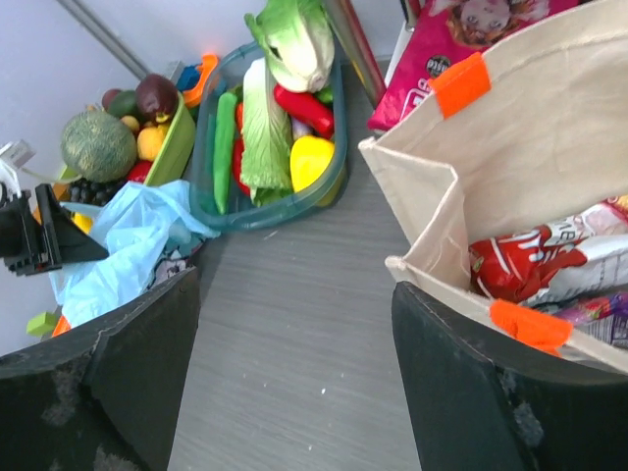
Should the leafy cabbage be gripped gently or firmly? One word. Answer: Gently
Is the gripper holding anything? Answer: No, there is nothing between its fingers.
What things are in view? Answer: There are tubs of fruit and vegetables, a light blue plastic bag, a beige fabric bin with snack packets, a pink packet and two black gripper fingers.
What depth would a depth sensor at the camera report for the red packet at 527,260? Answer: I'd estimate 14.8 inches.
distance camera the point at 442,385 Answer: 3.7 inches, roughly.
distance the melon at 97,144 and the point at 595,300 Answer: Looks like 26.7 inches.
